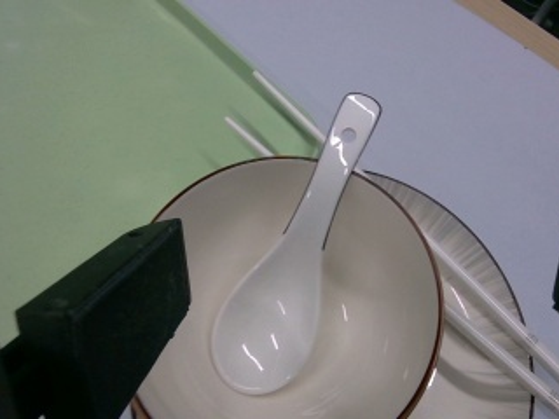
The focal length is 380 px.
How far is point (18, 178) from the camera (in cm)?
20.8
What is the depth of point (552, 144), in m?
0.304
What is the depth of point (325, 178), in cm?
16.0
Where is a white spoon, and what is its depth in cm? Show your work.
Location: (296, 262)
Endpoints: (236, 389), (378, 105)
Size in pixels = √((378 − 236)² + (389 − 105)²) = 318 px
True size ≈ 13.5 cm
Depth = focal length × true size / size in pixels = 380 × 13.5 / 318 = 16.1 cm
